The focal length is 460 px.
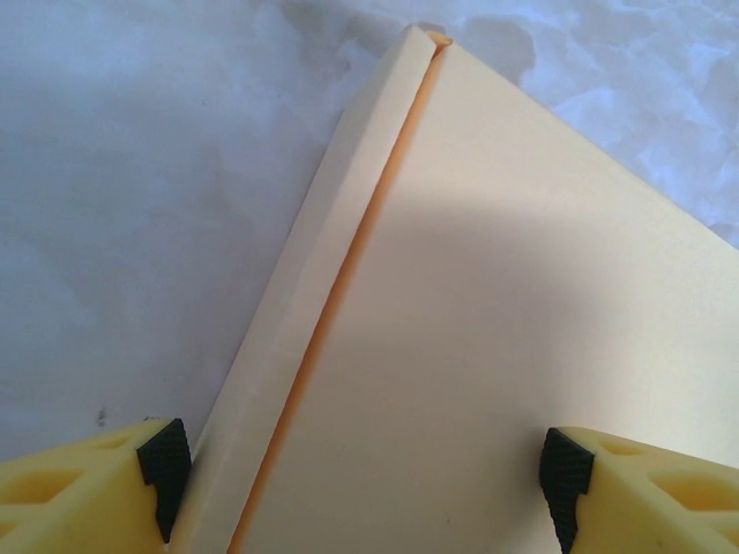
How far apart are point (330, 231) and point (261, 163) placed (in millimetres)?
42

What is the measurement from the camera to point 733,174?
0.558 feet

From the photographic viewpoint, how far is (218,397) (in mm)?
103

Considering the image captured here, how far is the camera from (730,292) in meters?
0.110

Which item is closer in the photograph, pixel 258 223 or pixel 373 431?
pixel 373 431

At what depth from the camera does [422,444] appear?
82mm

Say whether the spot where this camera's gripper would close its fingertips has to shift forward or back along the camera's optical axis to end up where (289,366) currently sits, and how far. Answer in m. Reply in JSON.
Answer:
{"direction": "back", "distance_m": 0.020}

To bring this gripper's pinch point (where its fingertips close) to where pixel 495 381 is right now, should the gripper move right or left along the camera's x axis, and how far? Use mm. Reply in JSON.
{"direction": "right", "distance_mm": 25}

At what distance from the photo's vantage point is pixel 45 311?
9.3cm

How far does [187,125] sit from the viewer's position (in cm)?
10.2

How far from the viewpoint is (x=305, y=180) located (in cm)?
11.2

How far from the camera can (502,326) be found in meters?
0.087

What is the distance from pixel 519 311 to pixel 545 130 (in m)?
0.036

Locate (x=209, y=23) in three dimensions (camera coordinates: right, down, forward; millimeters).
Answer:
(-35, -59, 102)

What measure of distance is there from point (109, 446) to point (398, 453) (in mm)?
51

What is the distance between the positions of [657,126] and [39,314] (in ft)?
0.621

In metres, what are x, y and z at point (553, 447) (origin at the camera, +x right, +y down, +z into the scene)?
(0.038, 0.033, 0.088)

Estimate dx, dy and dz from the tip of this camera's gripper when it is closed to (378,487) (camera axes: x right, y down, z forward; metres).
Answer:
(0.002, 0.002, -0.014)

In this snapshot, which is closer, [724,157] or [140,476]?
[140,476]

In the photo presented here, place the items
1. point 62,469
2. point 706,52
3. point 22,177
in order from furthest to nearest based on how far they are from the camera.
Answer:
point 706,52 → point 22,177 → point 62,469

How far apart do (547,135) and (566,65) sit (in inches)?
2.71

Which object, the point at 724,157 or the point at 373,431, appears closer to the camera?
the point at 373,431

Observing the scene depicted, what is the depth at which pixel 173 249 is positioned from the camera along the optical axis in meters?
0.101

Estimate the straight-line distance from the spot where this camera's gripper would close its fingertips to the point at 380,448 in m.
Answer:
0.016

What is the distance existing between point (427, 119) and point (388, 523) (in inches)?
2.84

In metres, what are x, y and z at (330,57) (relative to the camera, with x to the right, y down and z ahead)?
(-0.008, -0.056, 0.113)

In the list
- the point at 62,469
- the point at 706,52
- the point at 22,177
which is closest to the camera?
the point at 62,469
